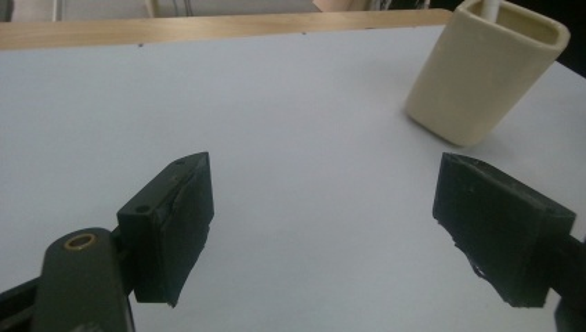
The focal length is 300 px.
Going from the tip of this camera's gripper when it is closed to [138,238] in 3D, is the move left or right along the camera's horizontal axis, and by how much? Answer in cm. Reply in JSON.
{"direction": "left", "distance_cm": 4.4}

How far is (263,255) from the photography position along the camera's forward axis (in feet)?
0.64

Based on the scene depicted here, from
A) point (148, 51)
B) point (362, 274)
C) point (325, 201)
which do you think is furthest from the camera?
point (148, 51)

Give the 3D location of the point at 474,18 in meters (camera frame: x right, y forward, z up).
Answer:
(0.138, 0.226, 0.112)

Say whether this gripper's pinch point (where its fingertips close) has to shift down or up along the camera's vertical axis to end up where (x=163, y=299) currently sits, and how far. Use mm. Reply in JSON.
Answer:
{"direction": "down", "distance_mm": 29}

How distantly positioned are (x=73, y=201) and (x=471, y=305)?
0.27 meters

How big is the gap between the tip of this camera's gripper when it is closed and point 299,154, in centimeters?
14.7

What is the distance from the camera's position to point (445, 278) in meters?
0.20

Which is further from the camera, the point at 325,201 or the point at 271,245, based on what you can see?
the point at 325,201

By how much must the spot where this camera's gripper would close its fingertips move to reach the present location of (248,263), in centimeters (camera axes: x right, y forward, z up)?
(-3.8, 7.8, -5.9)

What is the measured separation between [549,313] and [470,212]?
7.37 inches

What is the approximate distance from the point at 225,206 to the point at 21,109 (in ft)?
0.61

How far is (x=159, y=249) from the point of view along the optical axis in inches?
2.61

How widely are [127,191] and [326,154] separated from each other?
0.515 feet

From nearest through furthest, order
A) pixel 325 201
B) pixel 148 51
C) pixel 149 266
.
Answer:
pixel 149 266
pixel 325 201
pixel 148 51

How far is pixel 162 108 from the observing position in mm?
267

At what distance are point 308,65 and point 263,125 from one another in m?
0.12

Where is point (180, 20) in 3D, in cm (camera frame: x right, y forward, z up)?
(-15.6, 41.2, 20.2)

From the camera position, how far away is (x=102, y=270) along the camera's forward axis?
5.4cm

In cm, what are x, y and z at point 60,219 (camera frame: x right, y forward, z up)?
(-14.7, 18.8, -3.3)

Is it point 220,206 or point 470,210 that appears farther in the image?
point 220,206

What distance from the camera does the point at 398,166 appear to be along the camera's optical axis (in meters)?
0.27

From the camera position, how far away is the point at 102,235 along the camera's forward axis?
0.210ft

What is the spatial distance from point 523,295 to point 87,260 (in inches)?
3.75

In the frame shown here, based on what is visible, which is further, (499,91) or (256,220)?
(499,91)

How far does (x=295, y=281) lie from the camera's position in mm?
186

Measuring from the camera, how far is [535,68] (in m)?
0.22
